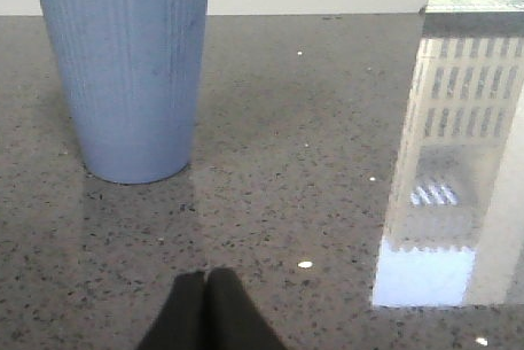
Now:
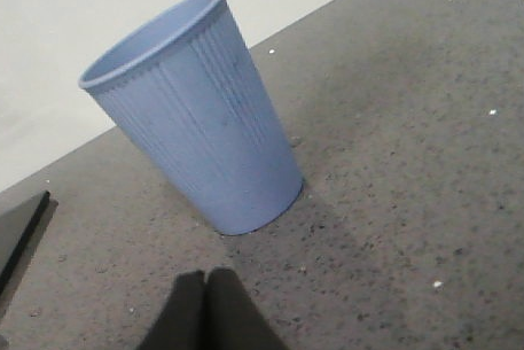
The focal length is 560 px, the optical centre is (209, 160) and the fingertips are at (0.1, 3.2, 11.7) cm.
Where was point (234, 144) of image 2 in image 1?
[153, 96]
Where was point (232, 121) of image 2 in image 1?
[163, 74]
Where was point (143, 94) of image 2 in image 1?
[94, 1]
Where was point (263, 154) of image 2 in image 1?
[171, 119]
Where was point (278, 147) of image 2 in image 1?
[186, 119]
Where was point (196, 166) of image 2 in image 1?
[105, 98]
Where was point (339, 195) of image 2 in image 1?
[218, 189]
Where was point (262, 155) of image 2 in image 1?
[170, 119]
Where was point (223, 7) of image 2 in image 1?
out of view
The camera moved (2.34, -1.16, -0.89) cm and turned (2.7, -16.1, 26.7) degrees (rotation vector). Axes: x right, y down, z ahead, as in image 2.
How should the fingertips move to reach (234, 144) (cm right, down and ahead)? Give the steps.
Match in image 1: (153, 96)
Lens distortion: small
With the camera's turn undone = (153, 96) rotated by (-2.7, 16.1, -26.7) degrees = (289, 117)
Disparity in x = 289 - 234 = 55 px
Pixels from centre = 289 - 209 = 80 px
Depth = (focal length * move right - pixels from centre * move ahead) / disparity = (560 * 2.34 - 80 * (-0.89)) / 55 = (1310.4 - (-71.2)) / 55 = 1381.6 / 55 = 25.1 cm
Right of the camera = (x - centre x) * depth / focal length = (234 - 209) * 25.1 / 560 = 1.1 cm
Down from the camera = (y - centre y) * depth / focal length = (144 - 160) * 25.1 / 560 = -0.7 cm
From the fingertips = (right, down, depth) - fingertips = (1.1, -0.7, 25.1) - (0.1, 3.2, 11.7) = (1.0, -3.9, 13.4) cm
Is that point where the fingertips would close? no
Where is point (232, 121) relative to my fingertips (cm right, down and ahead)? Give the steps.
Match in image 1: (163, 74)
Lens distortion: small
With the camera's turn undone = (163, 74) rotated by (-2.7, 16.1, -26.7) degrees = (288, 93)
Disparity in x = 288 - 232 = 56 px
Pixels from centre = 288 - 209 = 79 px
Depth = (focal length * move right - pixels from centre * move ahead) / disparity = (560 * 2.34 - 79 * (-0.89)) / 56 = (1310.4 - (-70.31)) / 56 = 1380.71 / 56 = 24.7 cm
Right of the camera = (x - centre x) * depth / focal length = (232 - 209) * 24.7 / 560 = 1.0 cm
Down from the camera = (y - centre y) * depth / focal length = (121 - 160) * 24.7 / 560 = -1.7 cm
From the fingertips = (right, down, depth) - fingertips = (1.0, -1.7, 24.7) - (0.1, 3.2, 11.7) = (0.9, -4.9, 13.0) cm
Is that point where the fingertips would close? no
